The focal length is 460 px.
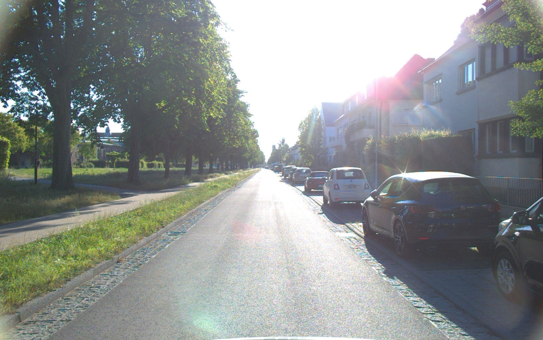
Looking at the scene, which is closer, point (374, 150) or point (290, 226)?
point (290, 226)

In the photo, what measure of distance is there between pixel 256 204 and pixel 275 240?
900cm

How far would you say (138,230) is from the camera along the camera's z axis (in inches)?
396

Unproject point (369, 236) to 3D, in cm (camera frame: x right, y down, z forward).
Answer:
(216, 151, 1054)

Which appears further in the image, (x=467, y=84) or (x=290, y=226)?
(x=467, y=84)

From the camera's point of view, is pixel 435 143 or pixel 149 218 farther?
pixel 435 143

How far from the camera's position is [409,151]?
22411mm

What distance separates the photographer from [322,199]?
2132cm

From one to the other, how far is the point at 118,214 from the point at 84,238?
4663 millimetres

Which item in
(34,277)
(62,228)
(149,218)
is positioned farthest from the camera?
(149,218)

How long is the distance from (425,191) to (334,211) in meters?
8.35

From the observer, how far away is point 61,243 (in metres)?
7.72

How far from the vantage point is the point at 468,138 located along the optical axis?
19.0 meters

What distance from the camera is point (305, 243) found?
9416 millimetres

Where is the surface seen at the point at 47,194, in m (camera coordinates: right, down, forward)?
(-8.53, 0.96, 17.09)

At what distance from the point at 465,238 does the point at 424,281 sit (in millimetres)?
844

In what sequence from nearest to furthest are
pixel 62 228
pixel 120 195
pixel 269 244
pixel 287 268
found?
pixel 287 268 < pixel 269 244 < pixel 62 228 < pixel 120 195

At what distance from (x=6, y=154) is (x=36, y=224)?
147ft

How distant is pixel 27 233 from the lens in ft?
32.1

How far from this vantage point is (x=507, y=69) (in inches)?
665

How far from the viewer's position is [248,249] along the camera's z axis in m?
8.70

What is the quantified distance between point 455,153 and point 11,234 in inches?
630

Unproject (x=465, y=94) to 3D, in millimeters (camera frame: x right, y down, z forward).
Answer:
(9165, -3342, 22138)
